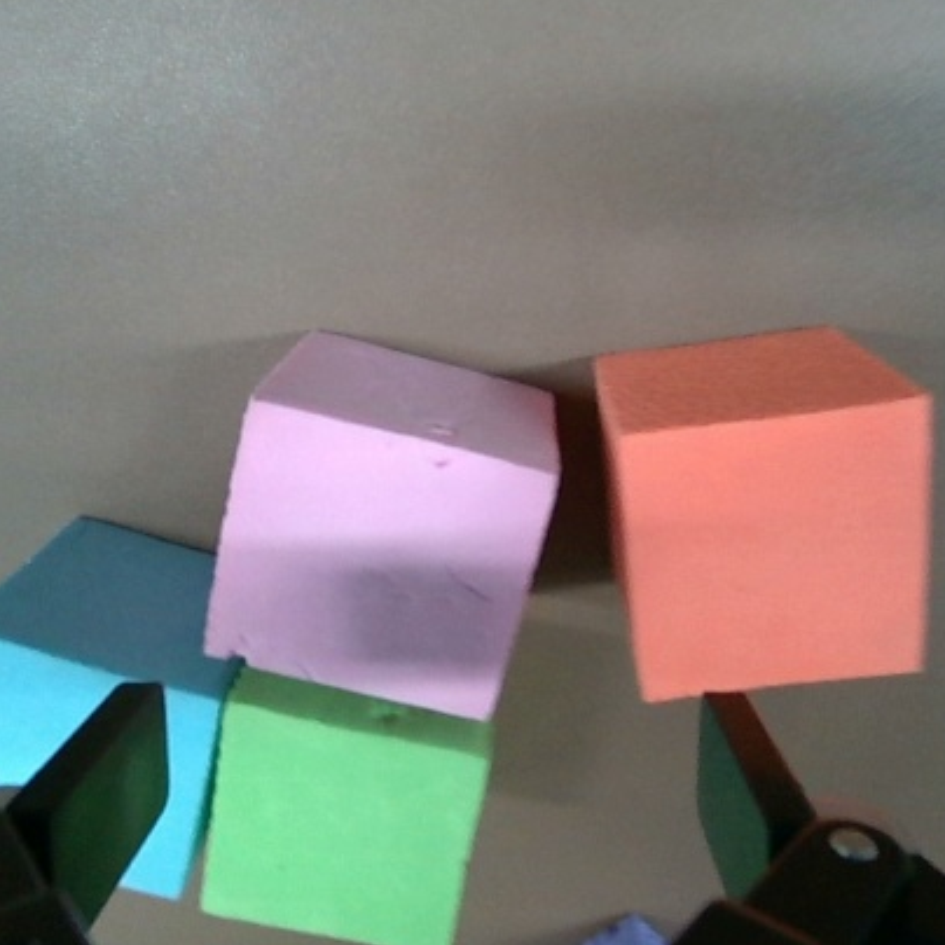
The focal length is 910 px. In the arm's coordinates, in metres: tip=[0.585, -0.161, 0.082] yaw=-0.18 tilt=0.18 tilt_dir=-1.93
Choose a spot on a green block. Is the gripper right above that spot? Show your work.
Green block: pixel (347, 794)
Where the gripper would land: (446, 654)
Gap right in the picture ≈ -0.024 m
Gap up in the picture ≈ -0.037 m
Picture right, in the arm's axes = (cos(yaw), sin(yaw)) = (cos(-0.18), sin(-0.18)) = (0.984, -0.179)
Picture up, in the arm's axes = (-sin(yaw), cos(yaw)) = (0.179, 0.984)
Move = gap right * picture right + gap up * picture up = -0.024 * (0.984, -0.179) + (-0.037) * (0.179, 0.984) = (-0.030, -0.032) m
New position = tip + move = (0.585, -0.161) + (-0.030, -0.032) = (0.555, -0.193) m
Length of the move = sqrt((-0.030)^2 + (-0.032)^2) = 0.044 m
Lined up (within 0.02 m)? 0.044 >= 0.02, so no
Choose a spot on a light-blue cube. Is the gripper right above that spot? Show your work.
Light-blue cube: pixel (101, 609)
Where the gripper would land: (446, 654)
Gap right in the picture ≈ -0.085 m
Gap up in the picture ≈ -0.002 m
Picture right, in the arm's axes = (cos(yaw), sin(yaw)) = (cos(-0.18), sin(-0.18)) = (0.984, -0.179)
Picture up, in the arm's axes = (-sin(yaw), cos(yaw)) = (0.179, 0.984)
Move = gap right * picture right + gap up * picture up = -0.085 * (0.984, -0.179) + (-0.002) * (0.179, 0.984) = (-0.084, 0.013) m
New position = tip + move = (0.585, -0.161) + (-0.084, 0.013) = (0.501, -0.148) m
Length of the move = sqrt((-0.084)^2 + 0.013^2) = 0.085 m
Lined up (within 0.02 m)? 0.085 >= 0.02, so no
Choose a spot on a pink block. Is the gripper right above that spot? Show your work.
Pink block: pixel (394, 485)
Where the gripper would land: (446, 654)
Gap right in the picture ≈ -0.009 m
Gap up in the picture ≈ 0.038 m
Picture right, in the arm's axes = (cos(yaw), sin(yaw)) = (cos(-0.18), sin(-0.18)) = (0.984, -0.179)
Picture up, in the arm's axes = (-sin(yaw), cos(yaw)) = (0.179, 0.984)
Move = gap right * picture right + gap up * picture up = -0.009 * (0.984, -0.179) + 0.038 * (0.179, 0.984) = (-0.002, 0.039) m
New position = tip + move = (0.585, -0.161) + (-0.002, 0.039) = (0.583, -0.122) m
Length of the move = sqrt((-0.002)^2 + 0.039^2) = 0.039 m
Lined up (within 0.02 m)? 0.039 >= 0.02, so no
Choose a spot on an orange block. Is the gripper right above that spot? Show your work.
Orange block: pixel (768, 454)
Where the gripper would land: (446, 654)
Gap right in the picture ≈ 0.065 m
Gap up in the picture ≈ 0.043 m
Picture right, in the arm's axes = (cos(yaw), sin(yaw)) = (cos(-0.18), sin(-0.18)) = (0.984, -0.179)
Picture up, in the arm's axes = (-sin(yaw), cos(yaw)) = (0.179, 0.984)
Move = gap right * picture right + gap up * picture up = 0.065 * (0.984, -0.179) + 0.043 * (0.179, 0.984) = (0.072, 0.031) m
New position = tip + move = (0.585, -0.161) + (0.072, 0.031) = (0.657, -0.130) m
Length of the move = sqrt(0.072^2 + 0.031^2) = 0.078 m
Lined up (within 0.02 m)? 0.078 >= 0.02, so no
